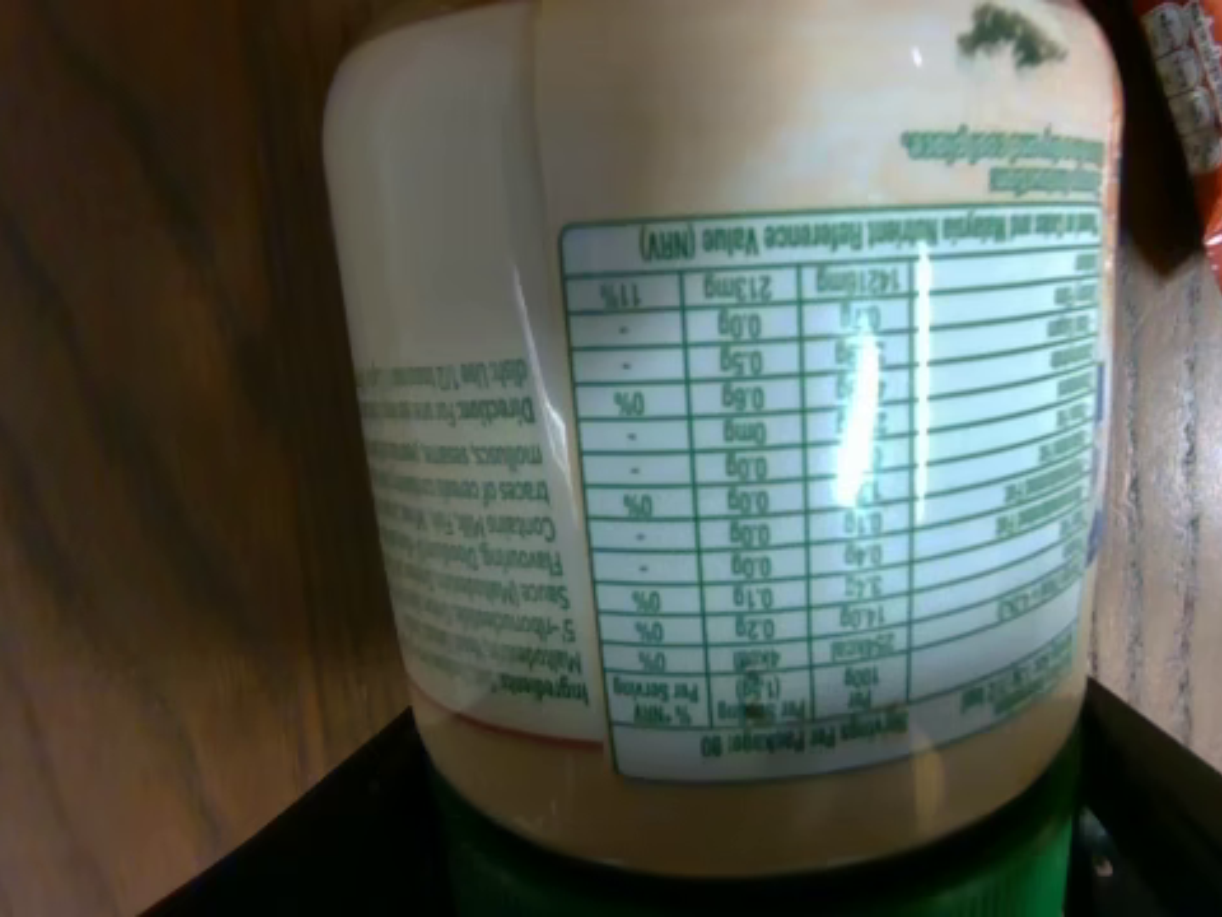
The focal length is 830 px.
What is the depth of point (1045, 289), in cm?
6.1
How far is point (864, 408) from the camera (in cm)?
5.7
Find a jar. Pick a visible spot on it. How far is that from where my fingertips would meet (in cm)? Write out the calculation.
Where the fingertips would meet: pixel (736, 758), depth ≈ 9.5 cm
Jar: pixel (726, 220), depth ≈ 5.3 cm
Ahead = object depth - fingertip depth = 5.3 - 9.5 = -4.2 cm
Right of the fingertips ≈ -0.1 cm
Down from the fingertips ≈ -5.0 cm
Distance = √(ahead² + right² + down²) = √((-4.2)² + (-0.1)² + (-5.0)²) = 6.5 cm
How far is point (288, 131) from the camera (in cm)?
11.2
